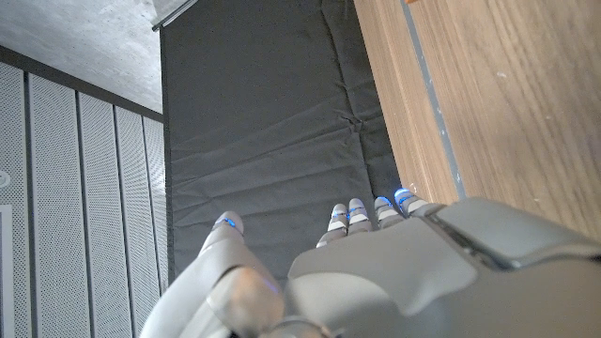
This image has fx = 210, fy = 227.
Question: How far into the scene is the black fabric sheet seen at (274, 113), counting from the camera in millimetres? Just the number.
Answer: 715

